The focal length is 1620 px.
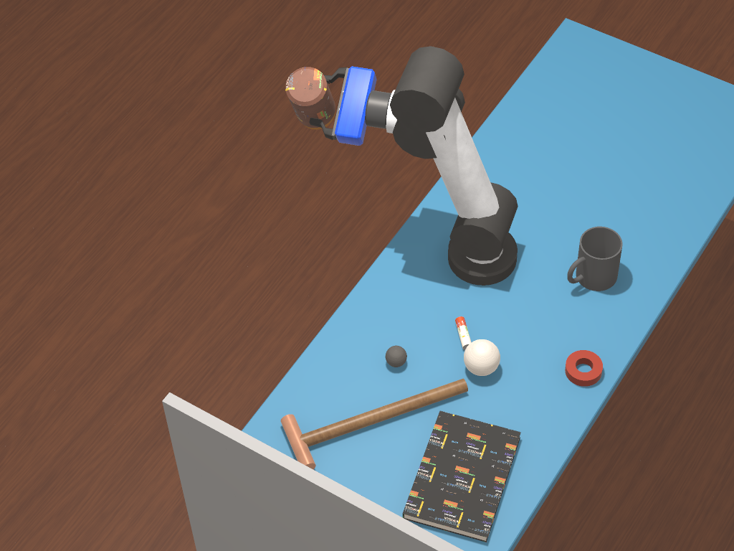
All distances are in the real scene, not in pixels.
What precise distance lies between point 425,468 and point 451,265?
1.482ft

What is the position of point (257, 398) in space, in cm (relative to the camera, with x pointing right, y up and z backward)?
(-26.5, -29.8, -392.8)

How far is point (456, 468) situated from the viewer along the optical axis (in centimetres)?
283.2

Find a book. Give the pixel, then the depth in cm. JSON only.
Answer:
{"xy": [461, 476], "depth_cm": 282.2}

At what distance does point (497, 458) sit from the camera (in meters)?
2.84

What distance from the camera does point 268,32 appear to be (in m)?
4.70

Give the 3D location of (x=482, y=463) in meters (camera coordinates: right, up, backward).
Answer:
(0.201, -0.329, -2.836)

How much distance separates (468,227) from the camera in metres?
2.99

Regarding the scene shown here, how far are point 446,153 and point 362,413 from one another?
0.49 metres

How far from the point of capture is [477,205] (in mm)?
2965

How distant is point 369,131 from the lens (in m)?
4.45

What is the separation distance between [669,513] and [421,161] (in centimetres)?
121.5

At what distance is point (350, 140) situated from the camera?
114.19 inches

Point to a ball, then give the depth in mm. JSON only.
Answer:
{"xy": [396, 356], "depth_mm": 2958}

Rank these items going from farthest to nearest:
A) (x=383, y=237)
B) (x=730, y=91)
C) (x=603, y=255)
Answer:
(x=383, y=237) > (x=730, y=91) > (x=603, y=255)

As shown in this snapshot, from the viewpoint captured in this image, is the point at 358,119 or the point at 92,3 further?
the point at 92,3

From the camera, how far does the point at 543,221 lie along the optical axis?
125.60 inches

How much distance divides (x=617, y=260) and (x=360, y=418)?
574 mm

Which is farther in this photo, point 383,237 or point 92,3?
point 92,3
